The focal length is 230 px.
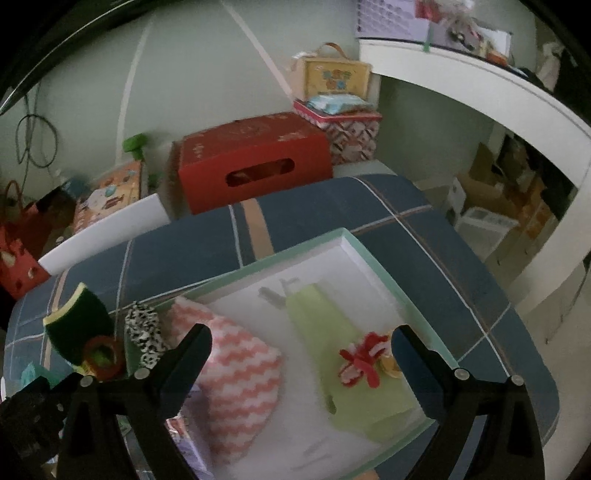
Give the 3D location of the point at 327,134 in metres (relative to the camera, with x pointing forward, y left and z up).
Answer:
(0.514, -0.073, 0.322)

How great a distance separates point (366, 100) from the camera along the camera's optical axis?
55.2cm

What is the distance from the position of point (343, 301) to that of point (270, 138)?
0.394m

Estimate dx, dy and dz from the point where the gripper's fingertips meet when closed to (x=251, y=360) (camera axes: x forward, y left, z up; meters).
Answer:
(0.059, 0.044, -0.054)

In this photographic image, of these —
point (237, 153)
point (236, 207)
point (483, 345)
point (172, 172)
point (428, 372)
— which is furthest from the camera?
point (172, 172)

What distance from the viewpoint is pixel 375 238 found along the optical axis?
306 mm

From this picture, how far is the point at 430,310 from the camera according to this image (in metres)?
0.230

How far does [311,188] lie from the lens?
15.57 inches

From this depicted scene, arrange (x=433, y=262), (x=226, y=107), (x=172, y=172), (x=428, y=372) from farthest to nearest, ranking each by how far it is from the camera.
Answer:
1. (x=226, y=107)
2. (x=172, y=172)
3. (x=433, y=262)
4. (x=428, y=372)

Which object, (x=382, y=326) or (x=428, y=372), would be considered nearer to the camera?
(x=428, y=372)

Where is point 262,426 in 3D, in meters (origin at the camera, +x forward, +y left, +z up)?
(0.169, 0.034, -0.154)

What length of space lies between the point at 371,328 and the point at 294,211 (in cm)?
21.6

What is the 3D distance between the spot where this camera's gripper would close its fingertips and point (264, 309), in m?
0.125

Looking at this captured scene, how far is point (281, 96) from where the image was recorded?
564 mm

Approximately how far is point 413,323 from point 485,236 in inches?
20.42

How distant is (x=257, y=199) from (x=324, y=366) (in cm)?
29.3

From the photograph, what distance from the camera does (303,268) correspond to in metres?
0.279

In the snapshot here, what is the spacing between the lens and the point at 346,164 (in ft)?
1.975

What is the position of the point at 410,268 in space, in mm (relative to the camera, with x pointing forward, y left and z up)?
(269, -143, -11)

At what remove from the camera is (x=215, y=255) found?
0.992 feet

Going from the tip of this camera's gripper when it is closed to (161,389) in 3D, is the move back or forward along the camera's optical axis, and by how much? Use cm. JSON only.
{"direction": "back", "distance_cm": 7.2}

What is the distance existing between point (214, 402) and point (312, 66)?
693mm

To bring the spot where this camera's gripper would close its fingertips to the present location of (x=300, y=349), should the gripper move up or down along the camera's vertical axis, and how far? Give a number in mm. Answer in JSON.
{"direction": "down", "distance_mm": 53}

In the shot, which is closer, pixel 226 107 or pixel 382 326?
pixel 382 326

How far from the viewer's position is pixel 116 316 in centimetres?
24.0

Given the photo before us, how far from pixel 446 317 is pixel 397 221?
16.6 cm

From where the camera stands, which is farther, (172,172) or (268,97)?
(268,97)
